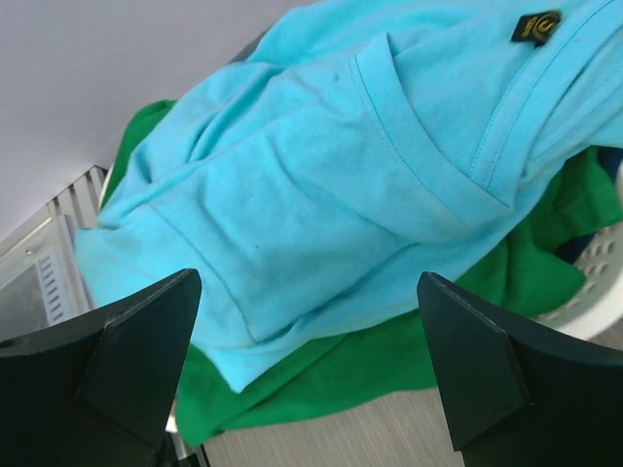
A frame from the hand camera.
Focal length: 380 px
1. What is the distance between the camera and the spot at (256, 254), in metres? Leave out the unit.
0.183
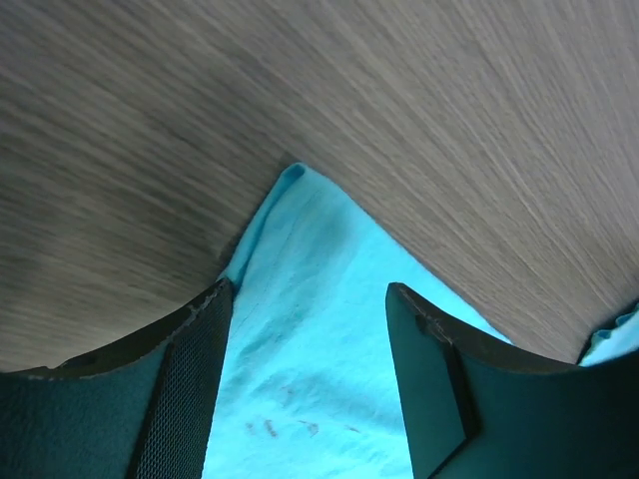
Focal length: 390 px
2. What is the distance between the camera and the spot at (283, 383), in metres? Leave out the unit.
0.184
